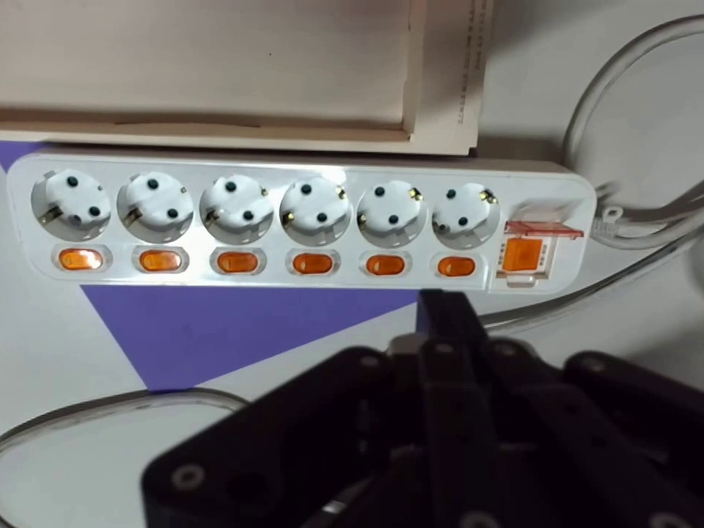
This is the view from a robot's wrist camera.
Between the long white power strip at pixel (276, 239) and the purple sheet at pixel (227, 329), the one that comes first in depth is the long white power strip.
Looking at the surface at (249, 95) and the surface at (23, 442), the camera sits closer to the surface at (249, 95).
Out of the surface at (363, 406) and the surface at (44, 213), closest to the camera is the surface at (363, 406).
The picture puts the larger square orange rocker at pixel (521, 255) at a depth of 31.8 cm.
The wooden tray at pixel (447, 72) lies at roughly 28.1 cm from the camera.
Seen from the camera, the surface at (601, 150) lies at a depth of 34.0 cm.
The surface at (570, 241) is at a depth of 31.5 cm.
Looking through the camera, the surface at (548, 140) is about 33.4 cm away.
